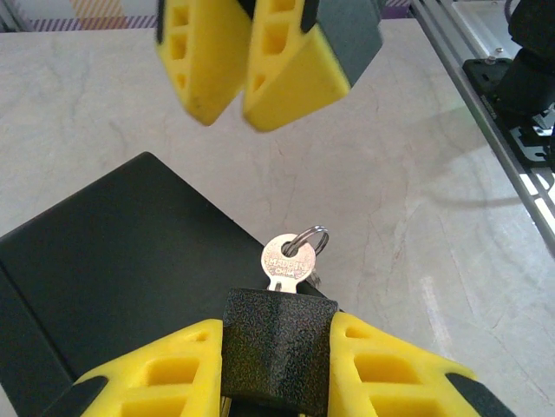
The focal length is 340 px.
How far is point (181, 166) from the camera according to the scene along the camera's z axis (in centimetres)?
38.6

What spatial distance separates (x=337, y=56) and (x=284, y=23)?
0.83 inches

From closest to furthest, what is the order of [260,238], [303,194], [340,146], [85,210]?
1. [85,210]
2. [260,238]
3. [303,194]
4. [340,146]

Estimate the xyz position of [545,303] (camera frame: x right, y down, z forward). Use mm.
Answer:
(232, 80, 286)

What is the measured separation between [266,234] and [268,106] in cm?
22.0

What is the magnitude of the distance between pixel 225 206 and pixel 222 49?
0.723 feet

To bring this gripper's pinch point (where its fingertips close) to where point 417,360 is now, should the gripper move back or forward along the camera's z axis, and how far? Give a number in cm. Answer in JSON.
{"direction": "back", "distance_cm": 2.5}

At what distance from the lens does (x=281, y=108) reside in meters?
0.123

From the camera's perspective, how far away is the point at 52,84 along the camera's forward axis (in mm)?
482

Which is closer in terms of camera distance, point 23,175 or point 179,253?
point 179,253

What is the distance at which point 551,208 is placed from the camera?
34.1 cm

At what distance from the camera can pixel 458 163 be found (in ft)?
1.245

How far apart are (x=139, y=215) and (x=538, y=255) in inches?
13.78

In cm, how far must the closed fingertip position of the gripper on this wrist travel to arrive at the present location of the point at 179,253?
5.2

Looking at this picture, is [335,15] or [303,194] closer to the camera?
[335,15]

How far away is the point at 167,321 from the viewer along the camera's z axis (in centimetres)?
11.2

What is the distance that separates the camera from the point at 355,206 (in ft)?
1.144

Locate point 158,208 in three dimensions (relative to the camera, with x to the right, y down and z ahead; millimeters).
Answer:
(-46, 0, 136)

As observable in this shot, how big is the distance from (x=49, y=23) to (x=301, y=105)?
0.731 meters

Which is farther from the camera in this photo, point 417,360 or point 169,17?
point 169,17

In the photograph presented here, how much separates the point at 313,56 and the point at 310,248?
0.061 metres

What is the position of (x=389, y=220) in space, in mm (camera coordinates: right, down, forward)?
(116, 10, 338)

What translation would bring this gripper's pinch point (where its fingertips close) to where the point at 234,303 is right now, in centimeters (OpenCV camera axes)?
(-1.1, -1.0, 0.0)

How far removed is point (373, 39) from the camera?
0.133 m

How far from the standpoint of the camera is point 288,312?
0.089 m

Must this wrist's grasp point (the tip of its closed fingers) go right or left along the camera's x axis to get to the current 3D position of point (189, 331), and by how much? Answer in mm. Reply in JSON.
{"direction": "left", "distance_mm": 21}

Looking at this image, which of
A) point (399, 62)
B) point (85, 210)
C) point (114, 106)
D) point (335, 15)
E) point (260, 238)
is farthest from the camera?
point (399, 62)
